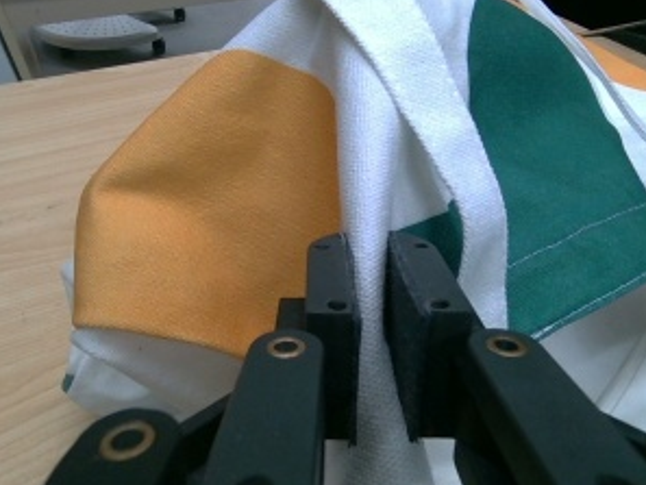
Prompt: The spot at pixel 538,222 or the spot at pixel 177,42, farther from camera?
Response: spot at pixel 177,42

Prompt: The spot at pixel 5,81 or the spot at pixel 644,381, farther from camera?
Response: spot at pixel 5,81

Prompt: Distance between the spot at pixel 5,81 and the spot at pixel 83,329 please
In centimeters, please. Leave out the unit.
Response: 145.5

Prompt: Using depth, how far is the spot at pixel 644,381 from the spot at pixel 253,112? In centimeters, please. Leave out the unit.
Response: 24.1

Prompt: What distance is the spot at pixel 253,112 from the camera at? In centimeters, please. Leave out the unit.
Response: 14.0

